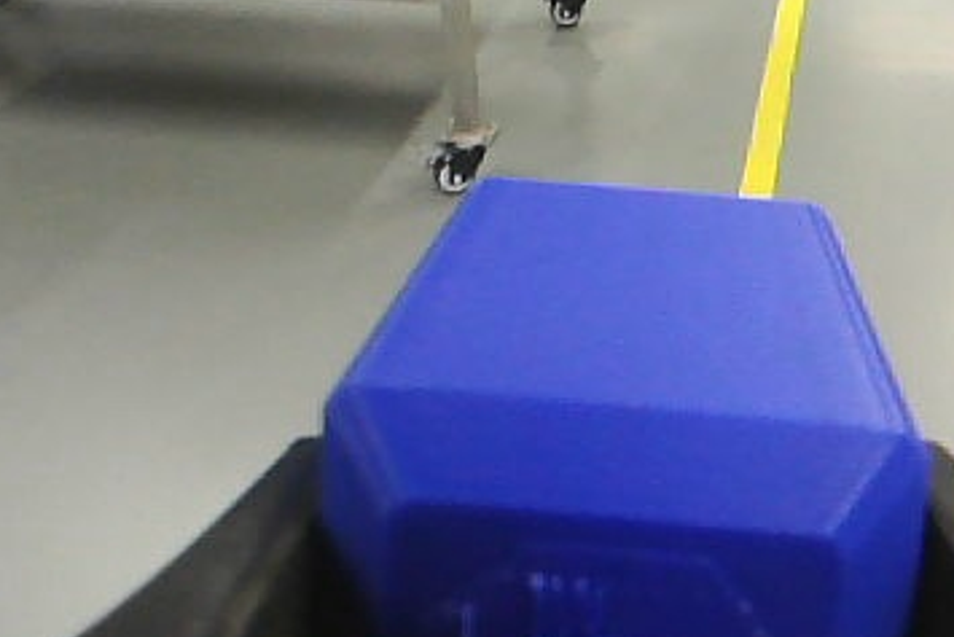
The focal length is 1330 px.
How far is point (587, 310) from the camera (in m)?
0.11
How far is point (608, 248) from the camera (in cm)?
13.0
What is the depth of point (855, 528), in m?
0.09
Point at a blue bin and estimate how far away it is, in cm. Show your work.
Location: (627, 495)
Opposite edges: (331, 535), (919, 539)
Apparent span = √((919 − 331)² + (539 − 535)²) = 588 px
Actual span ≈ 4.3 cm
Depth = focal length × actual span / apparent span = 1330 × 4.3 / 588 = 9.7 cm
